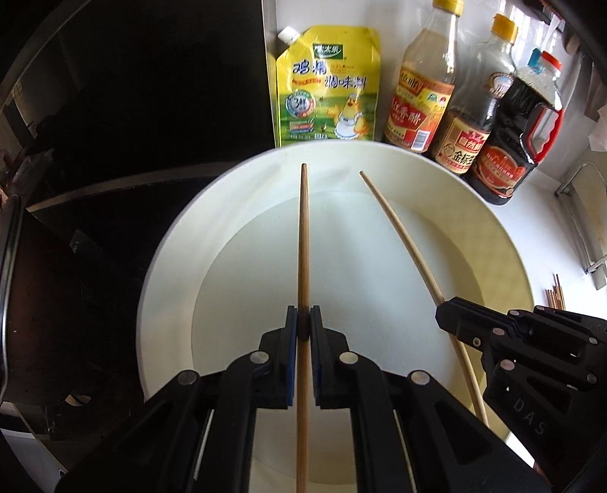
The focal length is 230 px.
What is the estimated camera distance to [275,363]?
0.078 metres

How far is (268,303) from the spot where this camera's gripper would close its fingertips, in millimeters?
50

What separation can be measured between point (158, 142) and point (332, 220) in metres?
0.235

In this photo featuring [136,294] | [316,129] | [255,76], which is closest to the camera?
[255,76]

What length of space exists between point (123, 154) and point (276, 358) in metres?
0.339

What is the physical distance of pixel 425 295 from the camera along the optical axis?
177 millimetres

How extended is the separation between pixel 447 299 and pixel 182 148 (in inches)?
13.10

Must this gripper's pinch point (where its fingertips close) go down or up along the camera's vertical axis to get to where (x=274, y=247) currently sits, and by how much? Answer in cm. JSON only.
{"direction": "up", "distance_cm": 4.0}

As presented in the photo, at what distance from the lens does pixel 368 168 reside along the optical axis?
19.9 centimetres

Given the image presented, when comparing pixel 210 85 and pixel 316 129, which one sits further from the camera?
pixel 316 129

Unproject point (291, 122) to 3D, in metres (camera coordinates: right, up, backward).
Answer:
(-0.014, 0.165, -0.258)

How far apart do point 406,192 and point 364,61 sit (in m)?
0.170

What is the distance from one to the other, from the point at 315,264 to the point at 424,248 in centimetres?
10.4

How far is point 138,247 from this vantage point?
223 millimetres

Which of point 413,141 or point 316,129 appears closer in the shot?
point 413,141

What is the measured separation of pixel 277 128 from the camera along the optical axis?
262mm

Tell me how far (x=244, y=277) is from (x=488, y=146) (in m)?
0.339

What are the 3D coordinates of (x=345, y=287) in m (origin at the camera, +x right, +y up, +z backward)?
(0.033, -0.026, -0.179)

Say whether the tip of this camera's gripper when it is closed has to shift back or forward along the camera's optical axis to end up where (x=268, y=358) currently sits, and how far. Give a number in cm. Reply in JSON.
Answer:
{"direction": "back", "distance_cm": 5.3}

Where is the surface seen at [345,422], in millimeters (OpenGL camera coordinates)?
(30, -120, -132)

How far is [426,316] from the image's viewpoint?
16.9 centimetres

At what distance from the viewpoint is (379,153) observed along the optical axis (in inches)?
7.21

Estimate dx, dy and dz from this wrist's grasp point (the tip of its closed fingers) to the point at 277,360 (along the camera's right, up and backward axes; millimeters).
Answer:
(-9, -5, 50)

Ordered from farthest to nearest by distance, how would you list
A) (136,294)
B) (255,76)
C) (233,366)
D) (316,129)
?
(316,129), (136,294), (255,76), (233,366)

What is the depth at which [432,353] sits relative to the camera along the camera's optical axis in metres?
0.154

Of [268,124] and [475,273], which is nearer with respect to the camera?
[475,273]

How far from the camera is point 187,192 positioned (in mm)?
259
